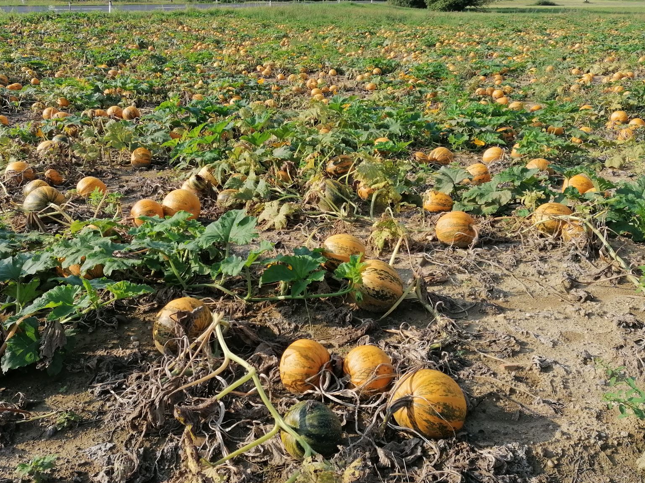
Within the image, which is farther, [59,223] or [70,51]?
[70,51]

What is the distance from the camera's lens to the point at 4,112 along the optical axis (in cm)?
870

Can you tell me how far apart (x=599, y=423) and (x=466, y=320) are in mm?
1032

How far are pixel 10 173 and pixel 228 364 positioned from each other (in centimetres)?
430

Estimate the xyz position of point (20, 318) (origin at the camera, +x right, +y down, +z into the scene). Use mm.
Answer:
(-1622, 416, 2668)

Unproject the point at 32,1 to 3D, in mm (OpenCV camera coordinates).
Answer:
(-22674, -18851, 38523)

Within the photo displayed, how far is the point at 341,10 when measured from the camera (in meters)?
34.7

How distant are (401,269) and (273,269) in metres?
1.32

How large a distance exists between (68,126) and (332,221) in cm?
452

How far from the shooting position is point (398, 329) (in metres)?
3.34

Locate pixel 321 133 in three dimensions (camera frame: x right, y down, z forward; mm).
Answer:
(-23, -1324, 6197)

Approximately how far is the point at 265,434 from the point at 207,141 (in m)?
4.10

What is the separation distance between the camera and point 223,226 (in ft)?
10.9

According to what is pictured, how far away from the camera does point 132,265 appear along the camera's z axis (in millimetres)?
3505

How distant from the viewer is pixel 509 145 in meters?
7.28

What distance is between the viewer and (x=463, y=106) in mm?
8572

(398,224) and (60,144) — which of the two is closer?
(398,224)

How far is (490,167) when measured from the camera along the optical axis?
6379 mm

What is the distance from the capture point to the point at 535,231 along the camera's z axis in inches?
180

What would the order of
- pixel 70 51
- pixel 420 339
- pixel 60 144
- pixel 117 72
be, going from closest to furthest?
pixel 420 339, pixel 60 144, pixel 117 72, pixel 70 51

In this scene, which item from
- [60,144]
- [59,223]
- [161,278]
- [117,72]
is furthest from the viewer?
[117,72]

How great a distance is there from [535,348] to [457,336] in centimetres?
49

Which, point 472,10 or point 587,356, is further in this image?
point 472,10
